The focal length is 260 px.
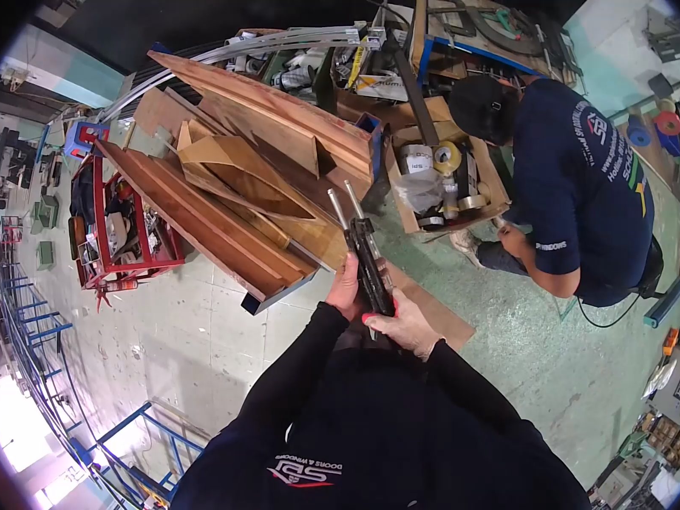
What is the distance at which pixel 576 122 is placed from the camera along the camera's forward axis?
12.44 inches

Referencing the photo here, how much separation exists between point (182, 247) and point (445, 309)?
1551 mm

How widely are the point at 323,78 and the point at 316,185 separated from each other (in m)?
0.59

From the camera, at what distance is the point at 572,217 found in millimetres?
354

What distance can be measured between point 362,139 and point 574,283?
602 mm

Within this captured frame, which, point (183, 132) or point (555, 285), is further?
point (183, 132)

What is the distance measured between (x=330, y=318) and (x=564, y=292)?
49.5cm

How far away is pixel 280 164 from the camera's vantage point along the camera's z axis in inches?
45.87

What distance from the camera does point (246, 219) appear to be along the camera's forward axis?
1215mm

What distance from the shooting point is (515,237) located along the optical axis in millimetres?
652

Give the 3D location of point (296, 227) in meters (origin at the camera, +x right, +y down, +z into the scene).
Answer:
(-0.193, -0.121, 1.145)

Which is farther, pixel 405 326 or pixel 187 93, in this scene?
pixel 187 93

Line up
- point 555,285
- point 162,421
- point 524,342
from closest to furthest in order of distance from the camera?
point 555,285, point 524,342, point 162,421

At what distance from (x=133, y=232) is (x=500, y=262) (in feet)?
6.08

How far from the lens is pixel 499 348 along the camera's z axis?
133.1 centimetres

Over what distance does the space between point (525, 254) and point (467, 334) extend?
2.463 ft

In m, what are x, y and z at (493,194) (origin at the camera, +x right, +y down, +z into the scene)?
(0.650, -0.261, 0.959)

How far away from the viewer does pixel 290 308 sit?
56.72 inches

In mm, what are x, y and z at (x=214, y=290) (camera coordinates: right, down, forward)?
(-793, 223, 1505)

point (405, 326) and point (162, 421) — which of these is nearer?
point (405, 326)

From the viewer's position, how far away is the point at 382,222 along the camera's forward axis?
1.35 m

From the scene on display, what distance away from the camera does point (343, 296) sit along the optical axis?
0.47 meters

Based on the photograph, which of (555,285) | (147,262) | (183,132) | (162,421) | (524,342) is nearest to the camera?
(555,285)
